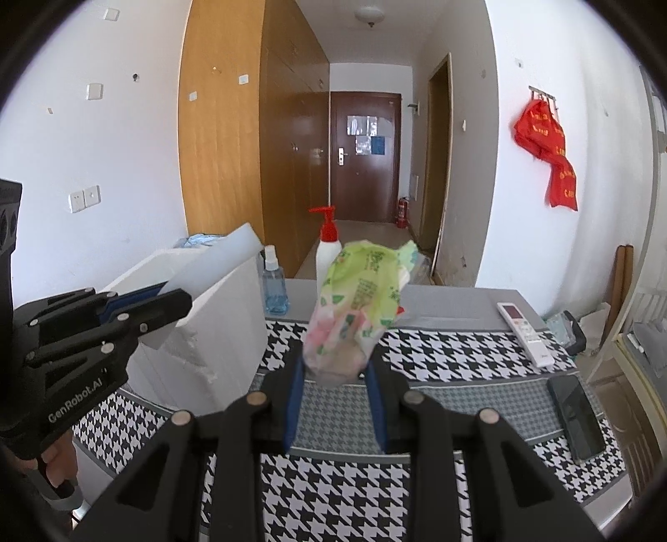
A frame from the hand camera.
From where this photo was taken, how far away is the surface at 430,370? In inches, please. About 13.2 in
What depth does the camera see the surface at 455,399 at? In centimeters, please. About 28.6 cm
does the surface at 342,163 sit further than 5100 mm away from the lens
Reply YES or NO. NO
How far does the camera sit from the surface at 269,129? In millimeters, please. About 1295 mm
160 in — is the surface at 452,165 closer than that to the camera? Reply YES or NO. YES
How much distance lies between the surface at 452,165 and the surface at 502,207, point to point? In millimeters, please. About 739 mm
